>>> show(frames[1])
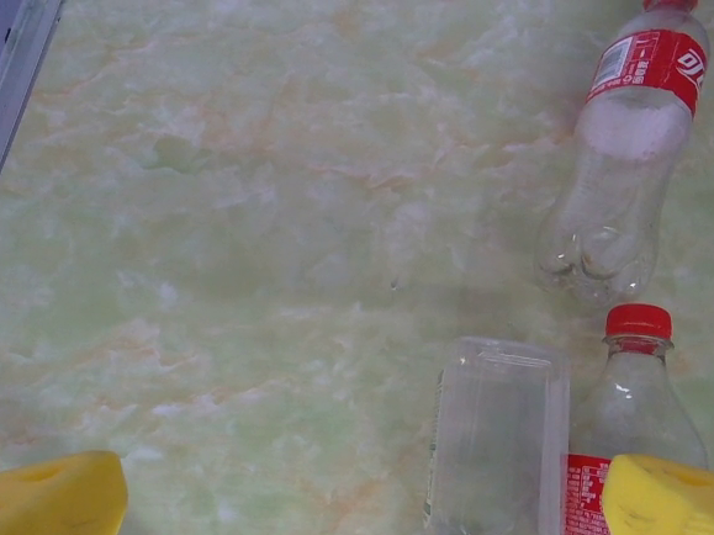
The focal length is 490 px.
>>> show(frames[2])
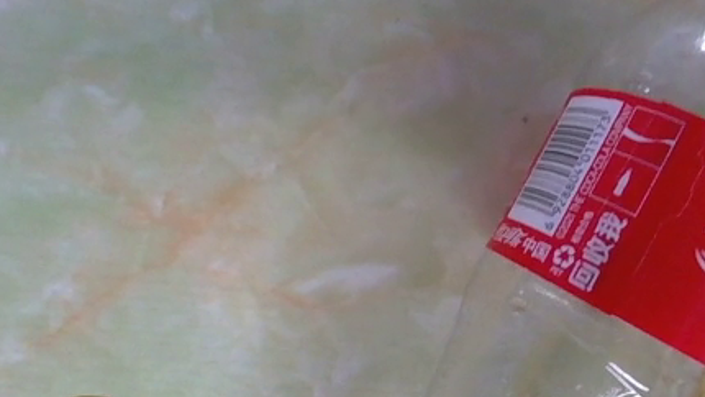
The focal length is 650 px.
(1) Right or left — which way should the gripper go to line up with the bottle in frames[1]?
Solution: right
